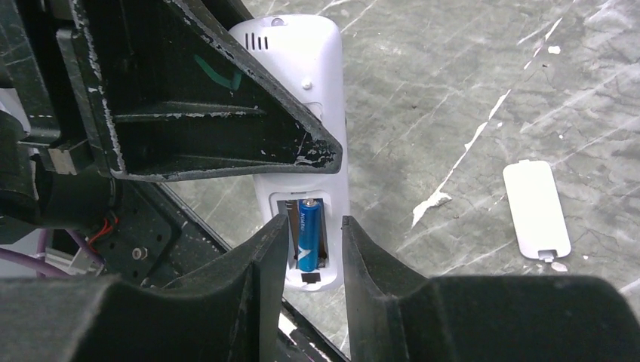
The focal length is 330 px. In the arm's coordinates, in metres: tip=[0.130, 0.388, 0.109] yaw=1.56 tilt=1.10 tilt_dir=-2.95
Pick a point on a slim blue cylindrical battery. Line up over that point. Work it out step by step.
Slim blue cylindrical battery: at (309, 207)
Going straight down, the gripper lands at: (313, 220)
Error right in the picture ≈ 0.000 m
Error up in the picture ≈ 0.006 m
Picture right, in the arm's axes = (cos(yaw), sin(yaw)) = (cos(1.56), sin(1.56)) = (0.011, 1.000)
Picture up, in the arm's axes = (-sin(yaw), cos(yaw)) = (-1.000, 0.011)
Move = error right * picture right + error up * picture up = 0.000 * (0.011, 1.000) + 0.006 * (-1.000, 0.011) = (-0.006, 0.000) m
New position = tip + move = (0.130, 0.388) + (-0.006, 0.000) = (0.124, 0.388) m
Length of the move = sqrt((-0.006)^2 + 0.000^2) = 0.006 m
Lined up before the move (within 0.02 m)? 0.006 < 0.02, so yes
